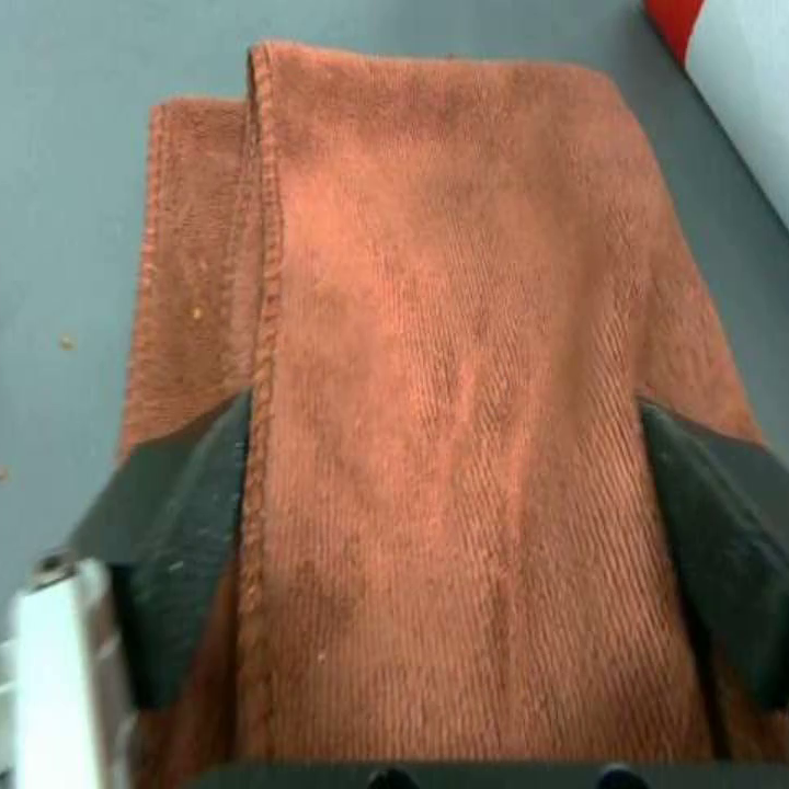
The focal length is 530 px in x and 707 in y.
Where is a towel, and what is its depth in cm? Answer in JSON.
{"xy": [432, 253], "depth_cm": 15.2}
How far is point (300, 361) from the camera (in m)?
0.128
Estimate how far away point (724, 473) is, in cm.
9.9
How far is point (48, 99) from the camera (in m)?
0.187
